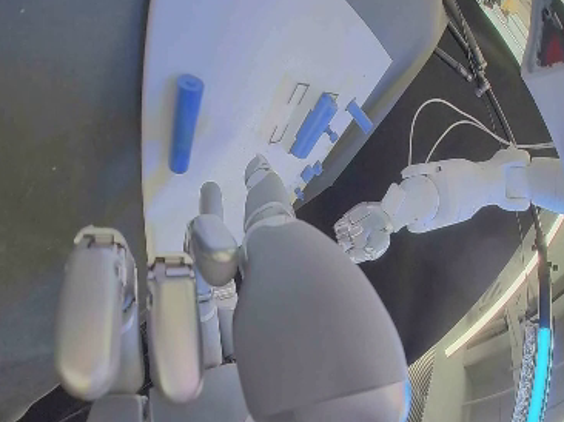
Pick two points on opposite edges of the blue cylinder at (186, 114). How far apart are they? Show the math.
True span ≈ 4.9 cm
Endpoints: (181, 173), (191, 75)
Span in pixels = √((191 − 181)² + (173 − 75)²) = 99 px
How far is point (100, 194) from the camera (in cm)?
10.8
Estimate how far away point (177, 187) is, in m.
0.158
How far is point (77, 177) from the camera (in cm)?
8.7
